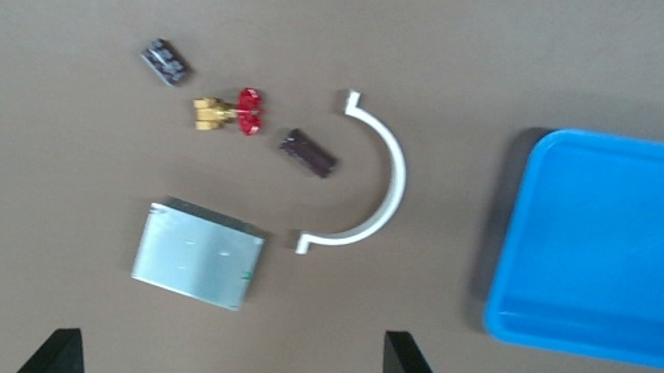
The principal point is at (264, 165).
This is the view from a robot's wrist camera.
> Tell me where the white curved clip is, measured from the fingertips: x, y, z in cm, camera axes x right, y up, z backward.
[14.8, 0.9, -42.2]
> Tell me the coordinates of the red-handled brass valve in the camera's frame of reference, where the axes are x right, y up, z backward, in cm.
[-5.5, 5.8, -56.6]
